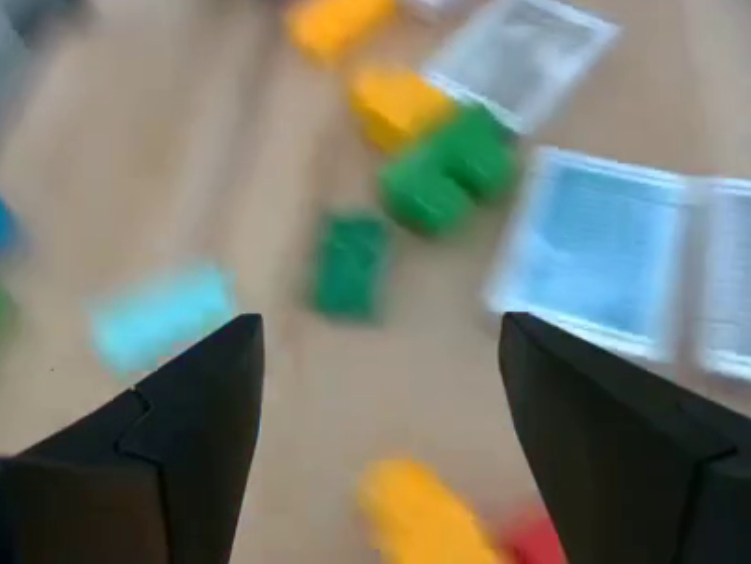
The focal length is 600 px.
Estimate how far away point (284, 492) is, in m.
0.242
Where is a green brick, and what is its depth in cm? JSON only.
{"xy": [351, 242], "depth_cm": 27.5}
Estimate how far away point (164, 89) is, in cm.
38.2
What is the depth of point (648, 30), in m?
0.337
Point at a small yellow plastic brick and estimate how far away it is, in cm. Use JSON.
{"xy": [343, 10], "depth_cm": 36.0}
